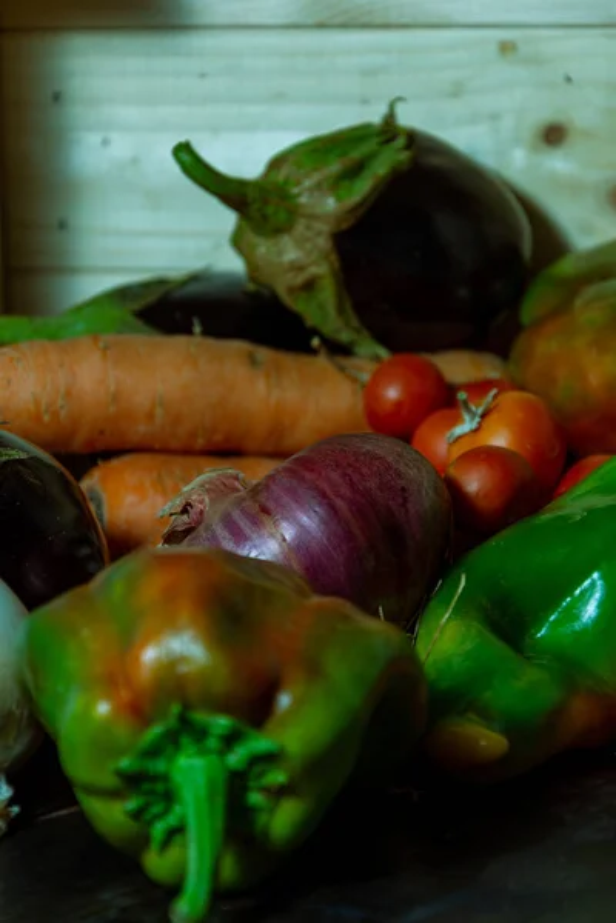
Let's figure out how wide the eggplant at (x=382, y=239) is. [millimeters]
97 mm

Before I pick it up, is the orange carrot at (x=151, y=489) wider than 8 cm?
no

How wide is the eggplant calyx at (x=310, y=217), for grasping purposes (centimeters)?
7.6 cm

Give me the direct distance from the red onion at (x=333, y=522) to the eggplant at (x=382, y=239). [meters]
0.207 m

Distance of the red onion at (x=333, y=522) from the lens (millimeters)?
523 mm

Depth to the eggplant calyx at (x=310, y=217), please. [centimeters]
69.1 cm

